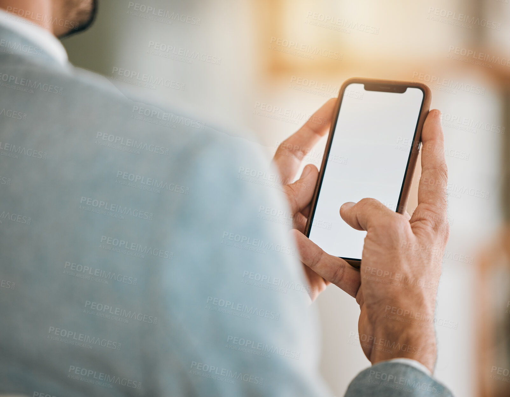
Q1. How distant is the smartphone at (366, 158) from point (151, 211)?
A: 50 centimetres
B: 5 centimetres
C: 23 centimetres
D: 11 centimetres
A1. C: 23 centimetres

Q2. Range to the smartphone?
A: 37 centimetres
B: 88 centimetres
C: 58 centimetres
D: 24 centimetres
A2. A: 37 centimetres

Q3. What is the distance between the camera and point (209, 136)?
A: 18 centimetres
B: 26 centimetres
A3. A: 18 centimetres

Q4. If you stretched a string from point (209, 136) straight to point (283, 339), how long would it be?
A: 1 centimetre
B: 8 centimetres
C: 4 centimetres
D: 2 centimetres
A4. B: 8 centimetres

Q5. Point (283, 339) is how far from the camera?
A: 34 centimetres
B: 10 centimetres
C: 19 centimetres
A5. C: 19 centimetres

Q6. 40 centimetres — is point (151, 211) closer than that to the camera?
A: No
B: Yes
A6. B: Yes

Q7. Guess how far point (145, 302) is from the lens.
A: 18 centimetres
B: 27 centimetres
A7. A: 18 centimetres

